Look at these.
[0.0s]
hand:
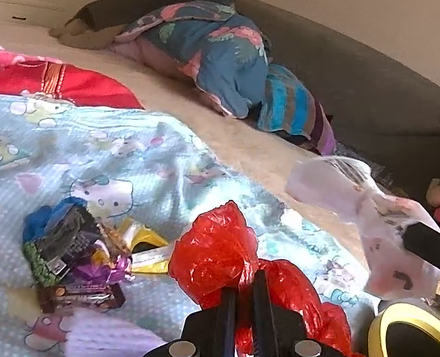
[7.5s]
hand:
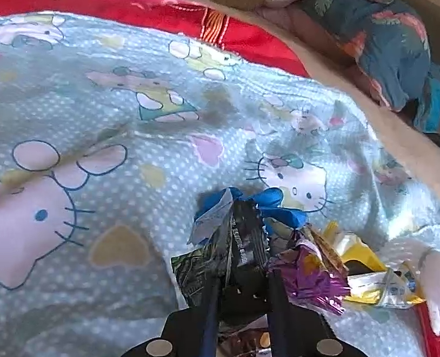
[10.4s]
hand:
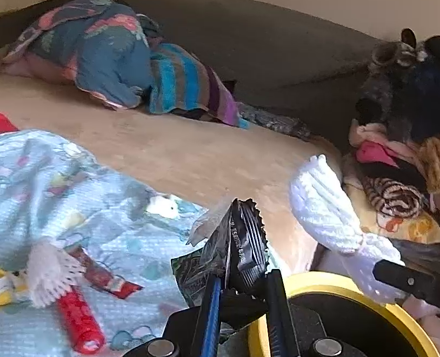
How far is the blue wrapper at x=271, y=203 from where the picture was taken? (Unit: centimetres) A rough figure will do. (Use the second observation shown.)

25

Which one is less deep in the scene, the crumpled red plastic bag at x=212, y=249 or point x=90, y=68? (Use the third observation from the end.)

crumpled red plastic bag at x=212, y=249

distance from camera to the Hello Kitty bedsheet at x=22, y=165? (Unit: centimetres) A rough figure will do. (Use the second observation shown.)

19

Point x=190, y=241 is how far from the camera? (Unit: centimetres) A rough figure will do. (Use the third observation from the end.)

14

